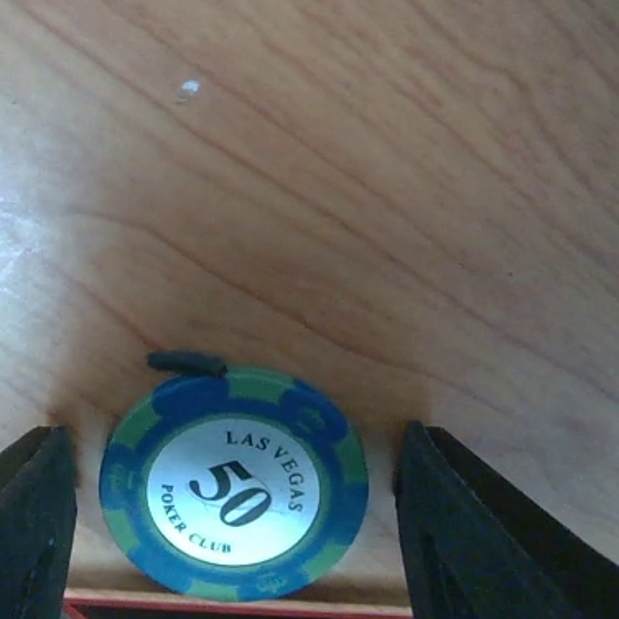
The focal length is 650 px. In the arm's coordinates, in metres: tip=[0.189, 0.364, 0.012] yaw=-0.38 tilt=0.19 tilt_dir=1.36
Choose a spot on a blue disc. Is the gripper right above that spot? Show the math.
Blue disc: pixel (236, 481)
Going straight down, the gripper lands at: (235, 461)
Gap right in the picture ≈ 0.000 m
Gap up in the picture ≈ -0.003 m
Picture right, in the arm's axes = (cos(yaw), sin(yaw)) = (cos(-0.38), sin(-0.38)) = (0.929, -0.371)
Picture up, in the arm's axes = (-sin(yaw), cos(yaw)) = (0.371, 0.929)
Move = gap right × picture right + gap up × picture up = 0.000 × (0.929, -0.371) + (-0.003) × (0.371, 0.929) = (-0.001, -0.003) m
Goal = tip + move = (0.189, 0.364) + (-0.001, -0.003) = (0.188, 0.361) m
Length of the move = √((-0.001)² + (-0.003)²) = 0.003 m
Lined up (within 0.02 m)? 0.003 < 0.02, so yes
